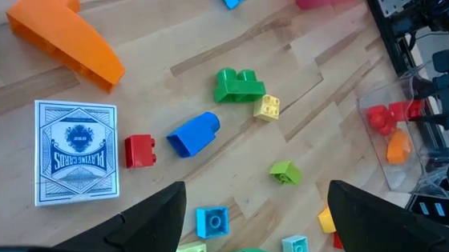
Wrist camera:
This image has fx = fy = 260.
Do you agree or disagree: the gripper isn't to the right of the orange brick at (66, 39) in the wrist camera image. disagree
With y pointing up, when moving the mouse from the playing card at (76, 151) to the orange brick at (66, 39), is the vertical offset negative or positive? positive
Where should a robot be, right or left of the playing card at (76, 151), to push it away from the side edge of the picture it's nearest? left
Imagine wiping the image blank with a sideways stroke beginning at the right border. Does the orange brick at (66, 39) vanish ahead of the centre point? no
